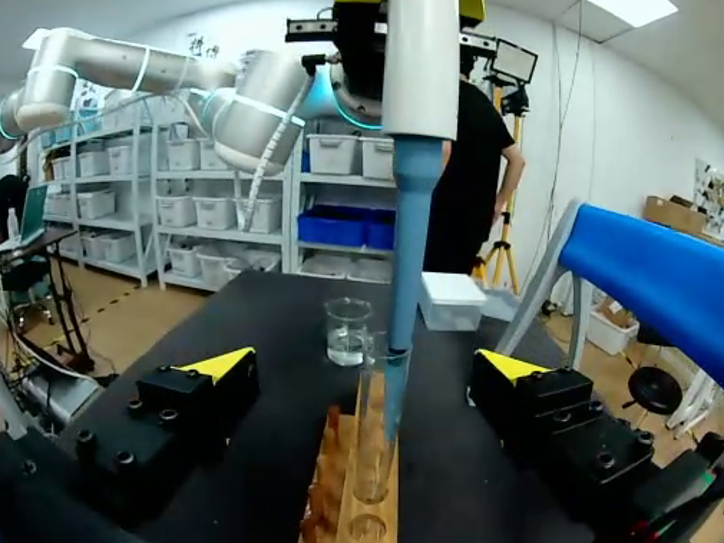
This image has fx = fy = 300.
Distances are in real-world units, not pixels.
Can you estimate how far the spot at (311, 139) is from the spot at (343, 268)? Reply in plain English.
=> Approximately 91 cm.
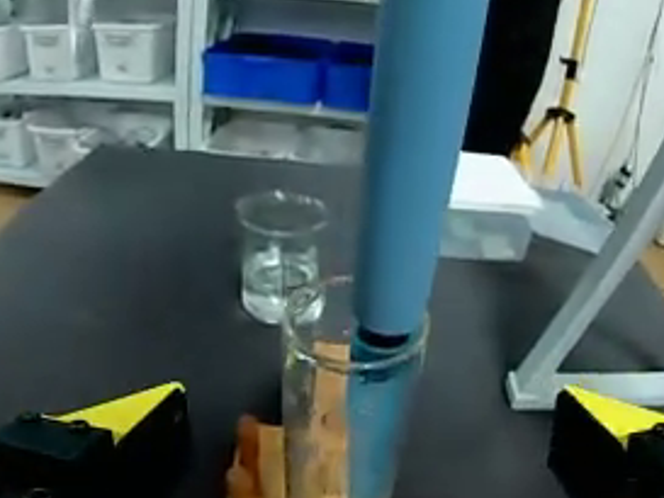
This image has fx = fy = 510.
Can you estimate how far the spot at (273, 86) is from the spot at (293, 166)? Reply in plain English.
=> Approximately 110 cm.
